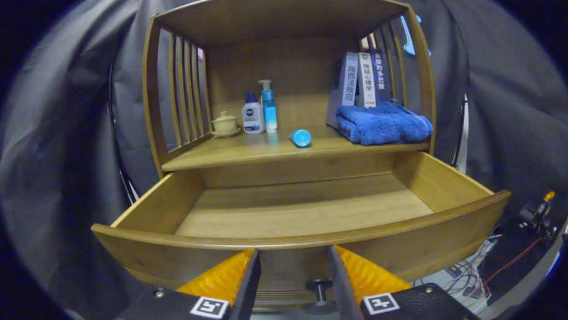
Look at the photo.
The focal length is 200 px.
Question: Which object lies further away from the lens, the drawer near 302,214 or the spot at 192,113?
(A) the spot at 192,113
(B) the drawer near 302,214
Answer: A

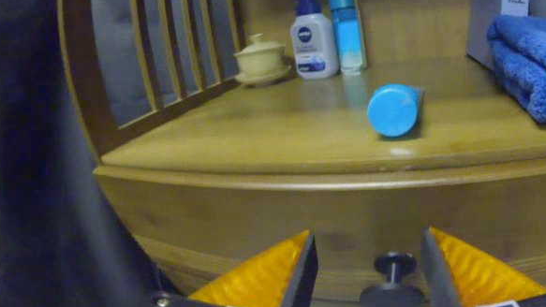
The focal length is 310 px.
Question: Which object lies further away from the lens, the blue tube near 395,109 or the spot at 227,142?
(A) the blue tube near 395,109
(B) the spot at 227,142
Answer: B

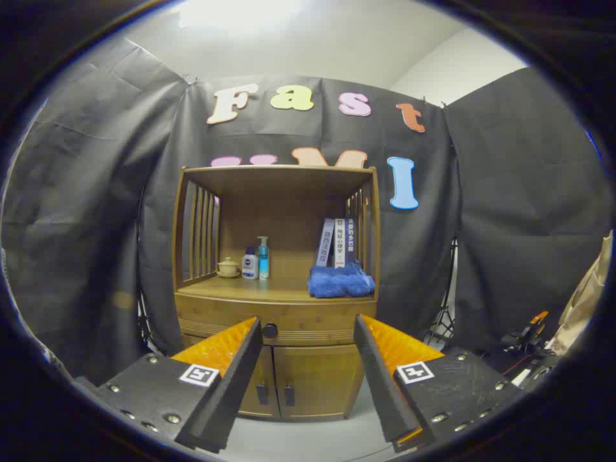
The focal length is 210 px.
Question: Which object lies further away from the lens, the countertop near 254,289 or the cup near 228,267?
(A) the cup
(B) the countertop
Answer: A

